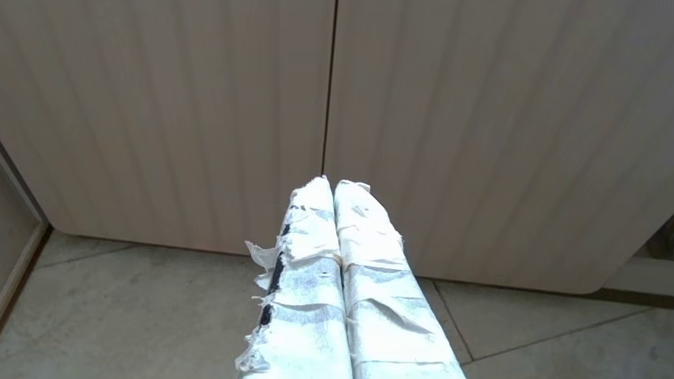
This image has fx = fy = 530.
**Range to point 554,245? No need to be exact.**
29 in

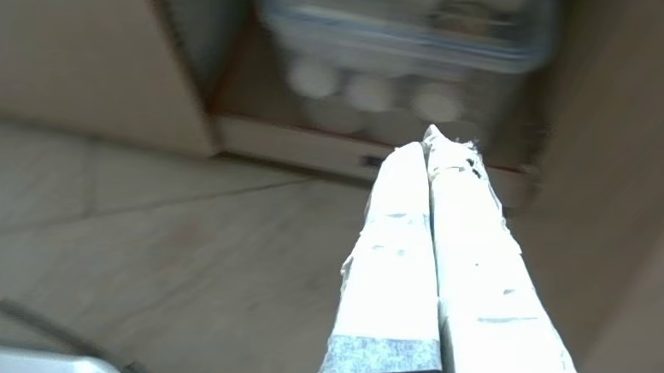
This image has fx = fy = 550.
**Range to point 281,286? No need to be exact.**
29 in

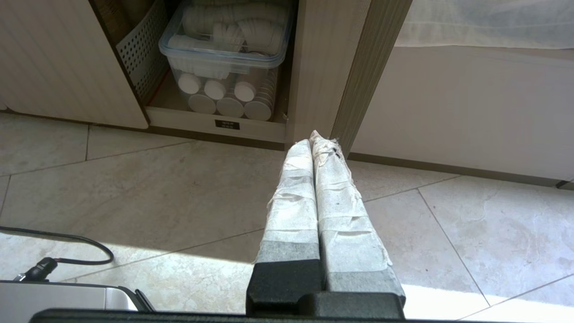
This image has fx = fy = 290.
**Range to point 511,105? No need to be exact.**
25 in

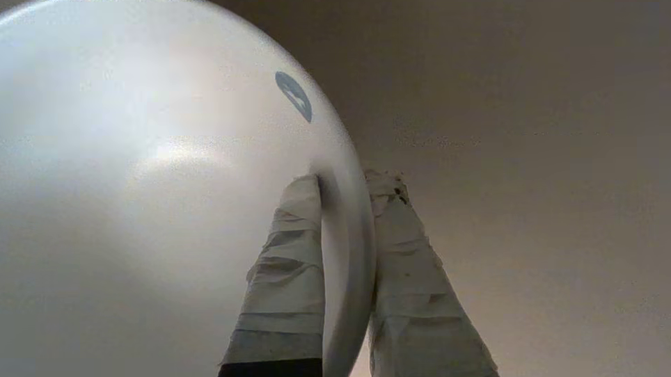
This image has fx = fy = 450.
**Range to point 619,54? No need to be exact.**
5 in

